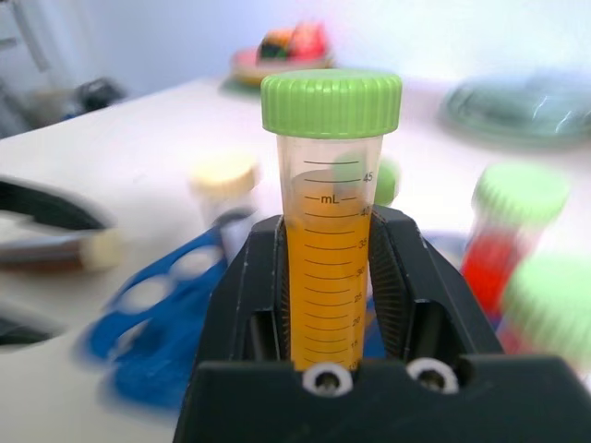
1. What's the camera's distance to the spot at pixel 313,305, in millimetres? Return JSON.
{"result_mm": 107}
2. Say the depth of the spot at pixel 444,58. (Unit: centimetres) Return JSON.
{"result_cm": 59.3}
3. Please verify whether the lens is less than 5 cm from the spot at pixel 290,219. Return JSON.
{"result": false}
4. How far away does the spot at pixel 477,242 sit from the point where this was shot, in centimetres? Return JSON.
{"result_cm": 18.0}
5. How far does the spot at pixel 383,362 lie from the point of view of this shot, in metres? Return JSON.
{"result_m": 0.058}
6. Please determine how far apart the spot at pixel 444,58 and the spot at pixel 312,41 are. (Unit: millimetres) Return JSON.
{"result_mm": 236}
